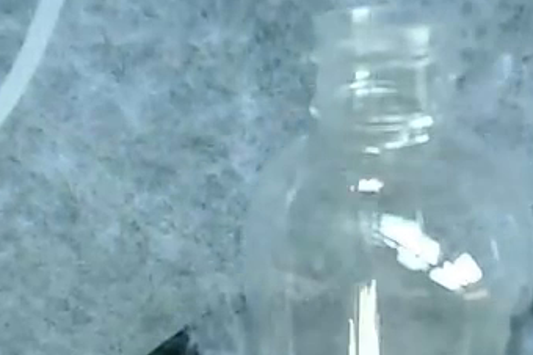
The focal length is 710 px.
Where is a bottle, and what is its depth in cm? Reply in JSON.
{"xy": [387, 288], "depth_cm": 11.7}
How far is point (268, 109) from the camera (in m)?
0.117
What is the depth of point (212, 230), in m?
0.128
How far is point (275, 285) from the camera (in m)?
0.122
